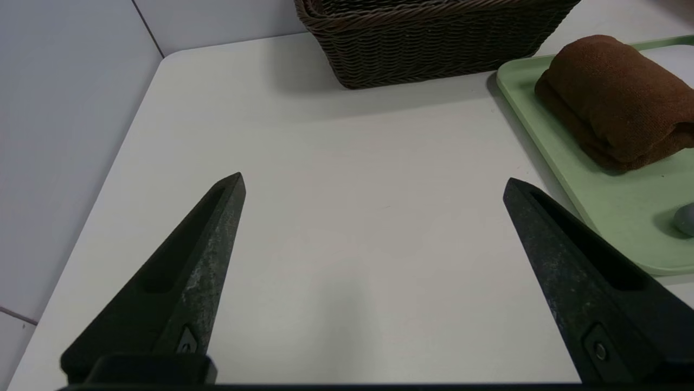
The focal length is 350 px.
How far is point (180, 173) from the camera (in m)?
0.353
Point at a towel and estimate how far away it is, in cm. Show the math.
Pixel: (617, 100)
Opposite edges: (552, 60), (679, 150)
Apparent size = sqrt((679 - 552)^2 + (150 - 60)^2) = 156 px
True size: about 13.0 cm
Depth = focal length * true size / apparent size = 350 * 13.0 / 156 = 29.2 cm
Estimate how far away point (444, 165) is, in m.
0.322
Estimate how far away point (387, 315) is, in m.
0.243
